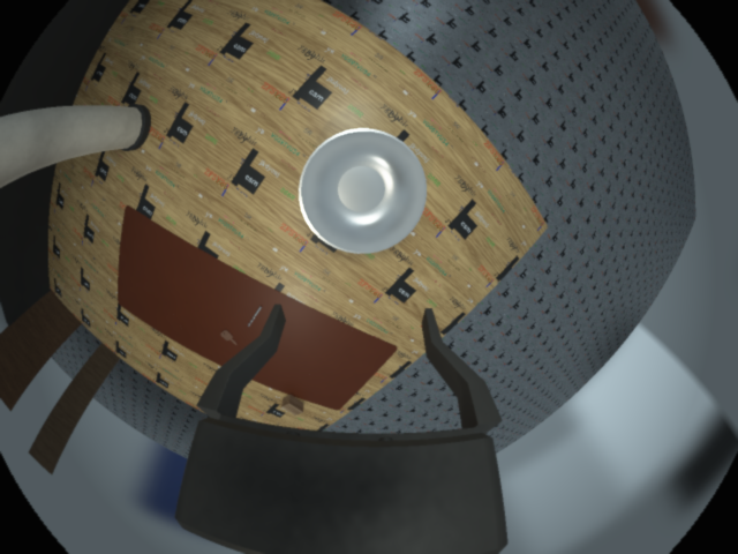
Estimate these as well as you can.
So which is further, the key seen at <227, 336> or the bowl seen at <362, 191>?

key

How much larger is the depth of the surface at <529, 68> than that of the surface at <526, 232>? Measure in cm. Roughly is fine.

52

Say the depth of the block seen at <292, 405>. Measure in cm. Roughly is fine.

56

